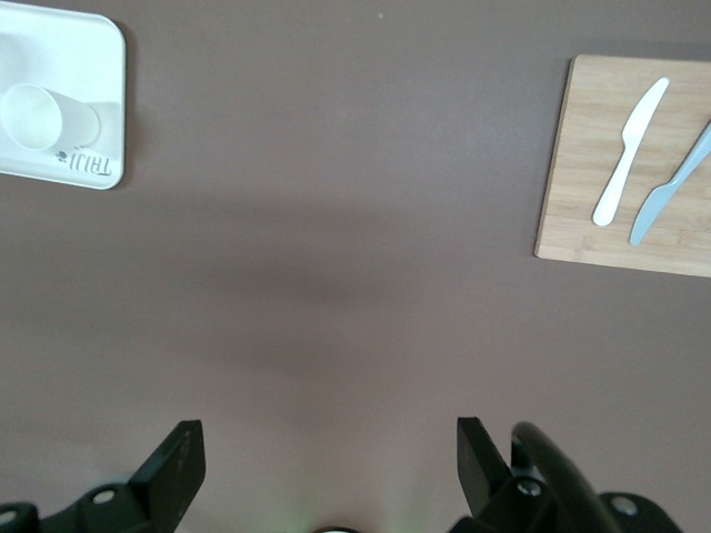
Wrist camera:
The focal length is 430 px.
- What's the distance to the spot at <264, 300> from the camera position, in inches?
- 24.2 inches
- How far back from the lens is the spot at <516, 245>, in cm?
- 55.7 centimetres
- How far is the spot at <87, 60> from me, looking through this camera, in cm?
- 56.5 centimetres
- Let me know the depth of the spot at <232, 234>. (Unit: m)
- 0.599 metres
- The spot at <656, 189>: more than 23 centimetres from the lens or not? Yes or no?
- Yes
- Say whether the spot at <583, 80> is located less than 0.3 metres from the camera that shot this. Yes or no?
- No
